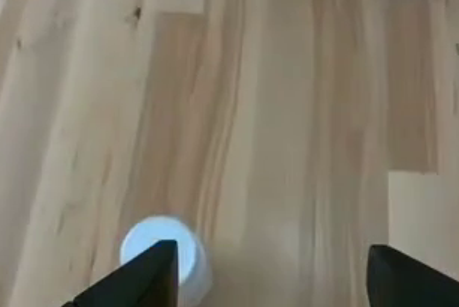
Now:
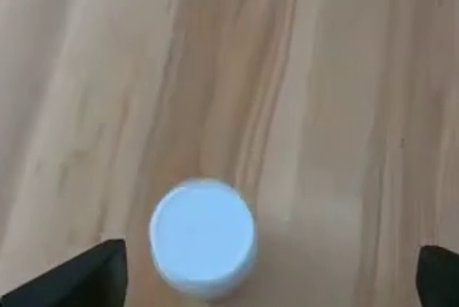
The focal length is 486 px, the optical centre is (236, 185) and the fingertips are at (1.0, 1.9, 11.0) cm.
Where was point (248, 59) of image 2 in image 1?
[203, 117]
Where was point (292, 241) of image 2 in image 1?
[242, 262]
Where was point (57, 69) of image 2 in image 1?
[52, 139]
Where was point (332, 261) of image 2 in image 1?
[275, 275]
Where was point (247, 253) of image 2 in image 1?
[205, 273]
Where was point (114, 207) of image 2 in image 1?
[102, 243]
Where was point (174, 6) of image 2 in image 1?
[143, 78]
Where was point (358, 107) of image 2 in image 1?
[293, 149]
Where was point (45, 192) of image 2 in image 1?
[47, 238]
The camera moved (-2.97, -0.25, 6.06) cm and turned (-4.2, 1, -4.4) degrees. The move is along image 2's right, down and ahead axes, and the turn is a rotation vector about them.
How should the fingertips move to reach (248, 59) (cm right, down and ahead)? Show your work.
Match in image 1: (203, 117)
Lens distortion: small
Corrected for the turn = (203, 117) rotated by (4.2, -1, 4.4) degrees = (201, 77)
Disparity in x = 201 - 248 = -47 px
Pixels from centre = 201 - 236 = -35 px
Depth = (focal length * move right - pixels from centre * move ahead) / disparity = (486 * (-2.97) - (-35) * 6.06) / (-47) = (-1443.42 - (-212.1)) / (-47) = -1231.32 / (-47) = 26.2 cm
Right of the camera = (x - centre x) * depth / focal length = (248 - 236) * 26.2 / 486 = 0.6 cm
Down from the camera = (y - centre y) * depth / focal length = (59 - 185) * 26.2 / 486 = -6.8 cm
From the fingertips = (right, down, depth) - fingertips = (0.6, -6.8, 26.2) - (1.0, 1.9, 11.0) = (-0.4, -8.7, 15.2) cm
If I closed now, would that point be between the fingertips? no
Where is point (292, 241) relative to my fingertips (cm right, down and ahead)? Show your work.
Match in image 1: (242, 262)
Lens distortion: small
Corrected for the turn = (242, 262) rotated by (4.2, -1, 4.4) degrees = (229, 226)
Disparity in x = 229 - 292 = -63 px
Pixels from centre = 229 - 236 = -7 px
Depth = (focal length * move right - pixels from centre * move ahead) / disparity = (486 * (-2.97) - (-7) * 6.06) / (-63) = (-1443.42 - (-42.42)) / (-63) = -1401 / (-63) = 22.2 cm
Right of the camera = (x - centre x) * depth / focal length = (292 - 236) * 22.2 / 486 = 2.6 cm
Down from the camera = (y - centre y) * depth / focal length = (241 - 185) * 22.2 / 486 = 2.6 cm
From the fingertips = (right, down, depth) - fingertips = (2.6, 2.6, 22.2) - (1.0, 1.9, 11.0) = (1.6, 0.7, 11.2) cm
If I closed now, would that point be between the fingertips? no
